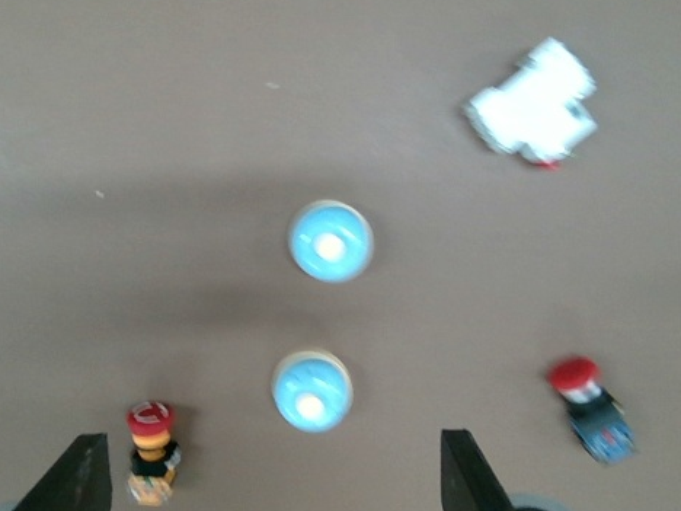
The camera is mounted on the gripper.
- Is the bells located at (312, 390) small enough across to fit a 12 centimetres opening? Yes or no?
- yes
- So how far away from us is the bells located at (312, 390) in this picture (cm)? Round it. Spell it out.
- forty-four centimetres
